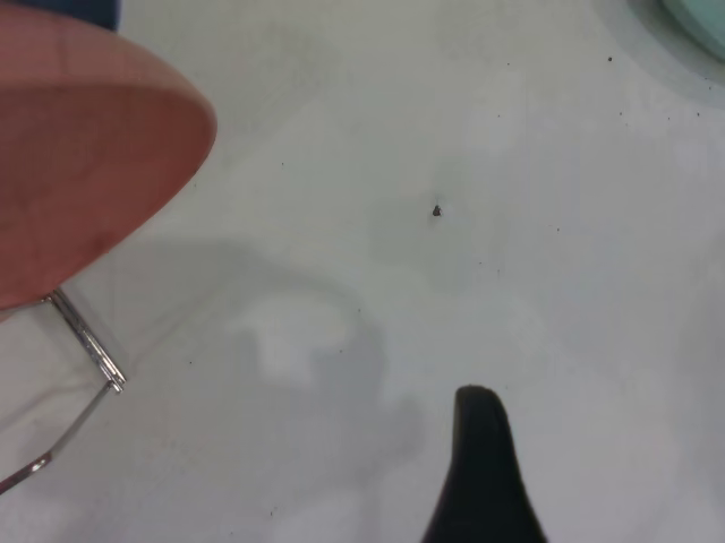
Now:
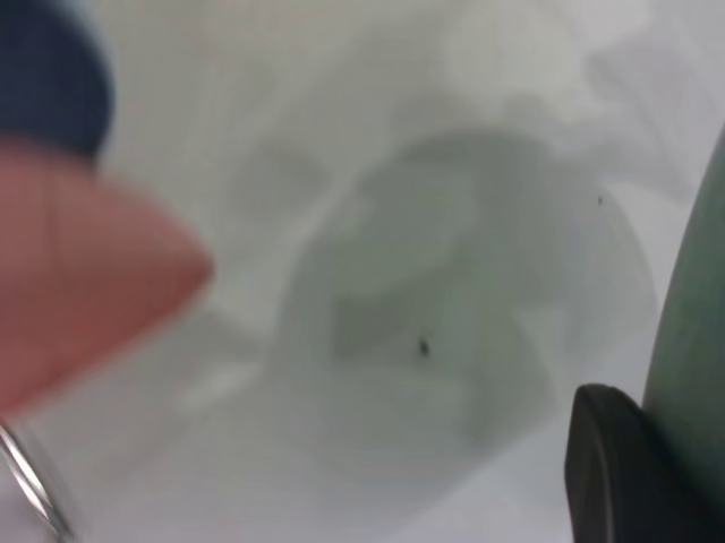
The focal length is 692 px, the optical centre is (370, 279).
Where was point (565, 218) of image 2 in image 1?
[577, 82]
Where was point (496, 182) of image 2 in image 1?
[505, 50]
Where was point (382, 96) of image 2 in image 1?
out of view
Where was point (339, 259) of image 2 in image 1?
[353, 137]
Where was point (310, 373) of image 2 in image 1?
[334, 245]
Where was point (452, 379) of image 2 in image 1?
[468, 245]
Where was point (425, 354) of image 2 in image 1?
[441, 223]
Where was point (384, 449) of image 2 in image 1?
[407, 311]
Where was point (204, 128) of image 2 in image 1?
[214, 16]
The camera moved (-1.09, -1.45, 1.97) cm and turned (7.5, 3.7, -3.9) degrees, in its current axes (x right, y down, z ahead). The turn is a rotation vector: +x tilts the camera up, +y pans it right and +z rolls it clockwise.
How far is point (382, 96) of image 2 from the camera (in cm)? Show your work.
Same point in image 1: out of view, so can't triangulate
Depth by eye ≈ 29.6 cm
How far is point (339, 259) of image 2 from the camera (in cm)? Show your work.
Same point in image 1: (353, 137)
Lens distortion: small
Without the rotation = (353, 137) rotated by (-7.5, -3.7, 3.9) degrees = (315, 227)
Parallax in y = 227 − 259 = -32 px
Pixels from centre = 227 − 279 = -52 px
Depth = (focal length × move down − pixels from centre × move ahead) ÷ parallax = (692 × (-1.45) − (-52) × 1.97) ÷ (-32) = (-1003.4 − (-102.44)) ÷ (-32) = -900.96 ÷ (-32) = 28.2 cm
